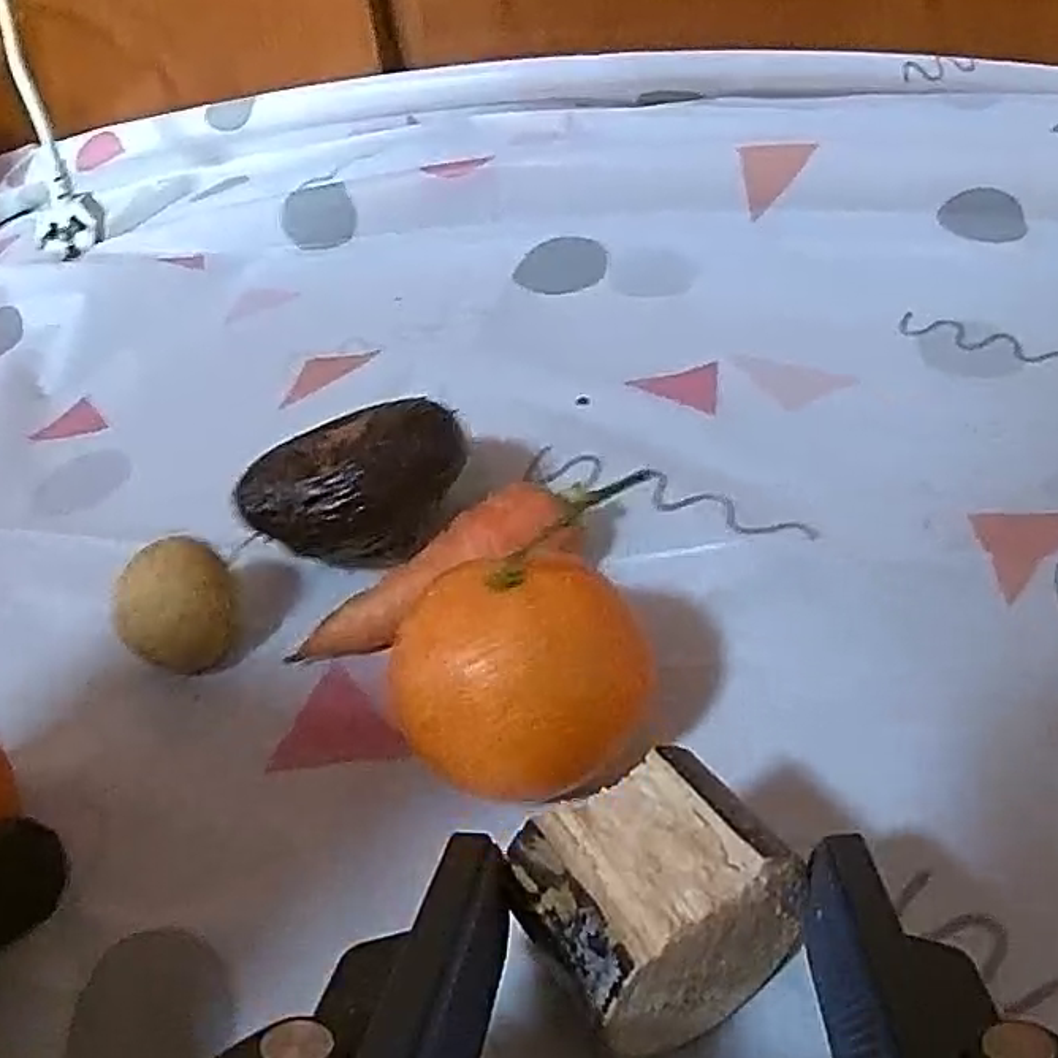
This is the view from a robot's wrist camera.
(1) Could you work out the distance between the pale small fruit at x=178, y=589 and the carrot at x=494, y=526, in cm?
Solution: 6.1
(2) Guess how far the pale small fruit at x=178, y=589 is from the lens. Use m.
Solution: 0.166
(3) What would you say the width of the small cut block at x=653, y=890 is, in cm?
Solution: 2.9
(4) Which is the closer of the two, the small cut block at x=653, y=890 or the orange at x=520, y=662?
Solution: small cut block
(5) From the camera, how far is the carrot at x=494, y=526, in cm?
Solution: 17.5
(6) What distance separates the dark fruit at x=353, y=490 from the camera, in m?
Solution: 0.176
